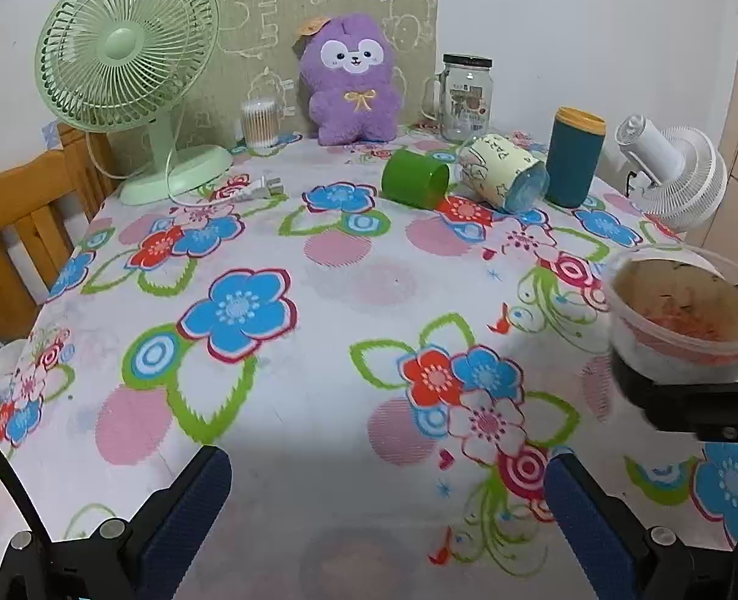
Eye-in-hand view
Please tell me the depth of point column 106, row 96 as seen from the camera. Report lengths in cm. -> 28.4cm.
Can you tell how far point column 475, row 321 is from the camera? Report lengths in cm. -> 23.1cm.
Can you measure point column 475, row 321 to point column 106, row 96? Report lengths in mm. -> 423mm.
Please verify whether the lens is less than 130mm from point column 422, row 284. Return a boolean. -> False
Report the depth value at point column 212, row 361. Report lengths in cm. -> 21.1cm.
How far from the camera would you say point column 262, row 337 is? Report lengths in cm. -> 22.6cm.
